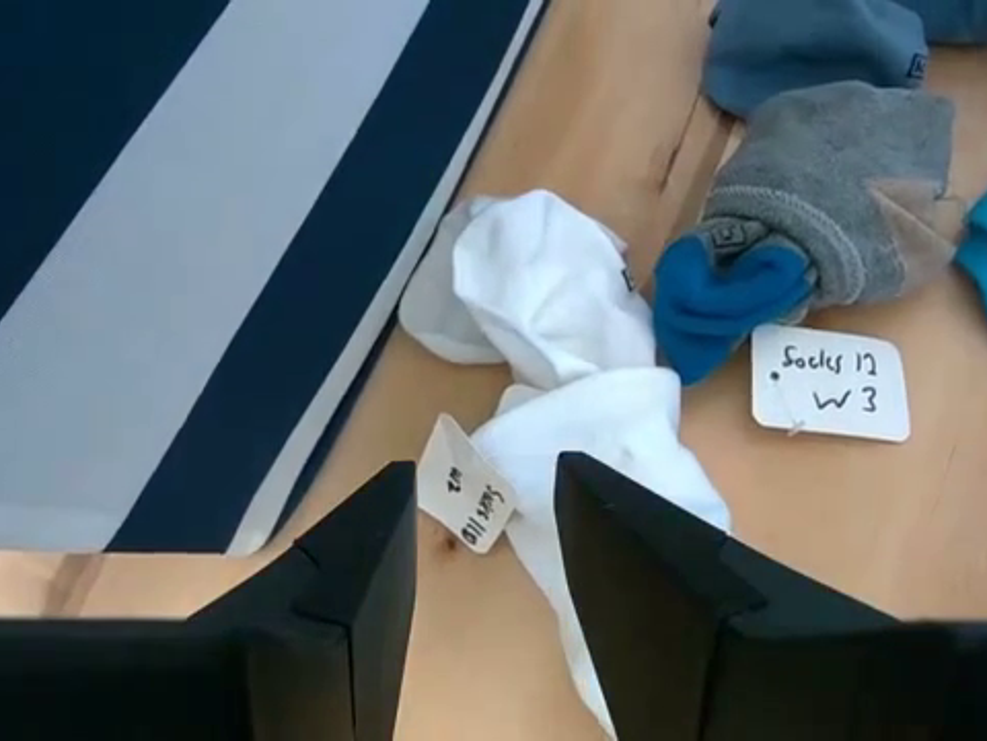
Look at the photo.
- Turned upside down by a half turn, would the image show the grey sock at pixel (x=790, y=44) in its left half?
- Yes.
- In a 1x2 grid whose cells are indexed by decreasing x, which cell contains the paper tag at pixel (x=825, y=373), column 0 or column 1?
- Column 0.
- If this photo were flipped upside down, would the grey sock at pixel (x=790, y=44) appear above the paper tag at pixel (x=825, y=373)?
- No.
